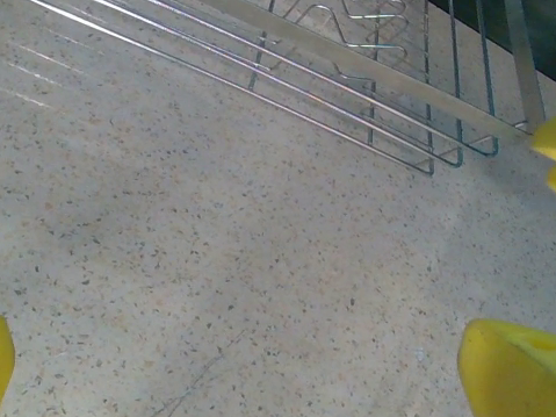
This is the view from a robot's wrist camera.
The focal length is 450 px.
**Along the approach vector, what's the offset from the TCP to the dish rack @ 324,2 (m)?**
Approx. 0.431 m.

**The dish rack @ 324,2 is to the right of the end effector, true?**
Yes

